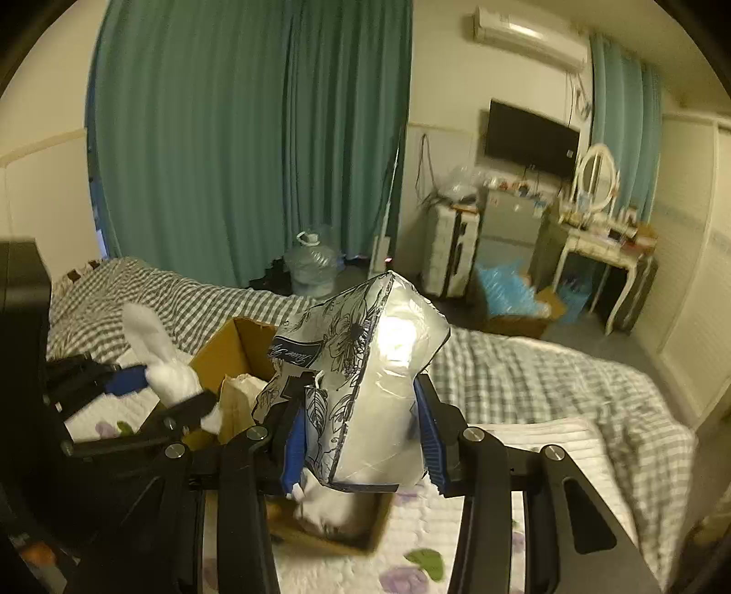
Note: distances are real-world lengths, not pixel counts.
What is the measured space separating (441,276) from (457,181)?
0.624 metres

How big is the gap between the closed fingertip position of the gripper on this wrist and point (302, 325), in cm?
4.6

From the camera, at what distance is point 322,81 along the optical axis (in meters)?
1.572

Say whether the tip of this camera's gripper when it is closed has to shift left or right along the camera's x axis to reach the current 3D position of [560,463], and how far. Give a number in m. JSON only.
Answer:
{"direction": "right", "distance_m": 0.052}

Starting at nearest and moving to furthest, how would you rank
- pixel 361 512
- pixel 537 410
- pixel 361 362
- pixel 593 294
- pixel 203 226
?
pixel 361 362 < pixel 361 512 < pixel 537 410 < pixel 203 226 < pixel 593 294

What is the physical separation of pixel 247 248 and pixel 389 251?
1.047 m

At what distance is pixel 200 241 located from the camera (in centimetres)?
124.2

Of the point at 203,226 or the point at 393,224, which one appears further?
the point at 393,224

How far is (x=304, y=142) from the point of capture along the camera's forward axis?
5.976 ft

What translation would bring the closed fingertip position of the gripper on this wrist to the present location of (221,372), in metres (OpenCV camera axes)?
(-0.160, 0.037, 0.149)

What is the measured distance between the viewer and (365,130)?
1756mm

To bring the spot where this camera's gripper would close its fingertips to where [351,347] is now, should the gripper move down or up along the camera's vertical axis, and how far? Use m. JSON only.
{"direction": "up", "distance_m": 0.021}

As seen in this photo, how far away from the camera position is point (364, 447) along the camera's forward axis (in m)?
0.093

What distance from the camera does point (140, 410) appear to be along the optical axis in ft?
0.928

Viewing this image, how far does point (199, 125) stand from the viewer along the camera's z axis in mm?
977

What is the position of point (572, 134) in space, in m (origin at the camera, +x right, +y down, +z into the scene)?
(1.471, -1.222, 1.307)

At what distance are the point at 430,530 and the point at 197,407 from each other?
250 millimetres

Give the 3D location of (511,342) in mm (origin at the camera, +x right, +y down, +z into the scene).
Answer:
(266, 65, 464)

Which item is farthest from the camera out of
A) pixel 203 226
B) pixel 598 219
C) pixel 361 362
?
pixel 598 219

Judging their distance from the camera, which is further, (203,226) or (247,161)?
(247,161)

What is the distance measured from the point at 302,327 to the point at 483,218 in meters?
1.634

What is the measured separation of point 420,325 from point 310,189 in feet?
7.076

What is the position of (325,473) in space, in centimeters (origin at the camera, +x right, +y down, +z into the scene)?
(-1.4, 6.0, 8.8)

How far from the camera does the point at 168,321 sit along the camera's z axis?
0.444 m

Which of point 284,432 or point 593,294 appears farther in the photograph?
point 593,294

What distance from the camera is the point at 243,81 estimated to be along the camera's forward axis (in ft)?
3.722

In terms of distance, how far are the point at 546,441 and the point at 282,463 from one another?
362 mm
